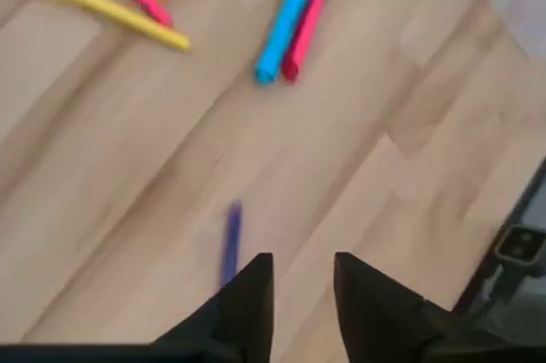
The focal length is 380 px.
Operator: What's the lateral misalignment of the blue marker located at (267, 62) relative to the jaws, in cm?
Robot: 1.5 centimetres left
Operator: If I wanted my jaws lined up with the yellow marker located at (171, 35), how far would I slide sideways, in cm?
Robot: 8.5 centimetres left
Operator: am I lined up on the pink marker located at (298, 50) to within 5 centimetres
Reply YES or NO.
Robot: NO
Operator: find the forward offset of the blue marker located at (267, 62) from the fingertips along the gripper's axis
Answer in cm.
Robot: 22.4 centimetres
Operator: if the hand moves 8.8 centimetres straight ahead, does it still fall short of the yellow marker located at (171, 35)
Reply YES or NO.
Robot: YES
Operator: How far in the gripper's pointing direction does the pink marker located at (298, 50) lie beyond the fingertips, in cm?
Robot: 24.0 centimetres
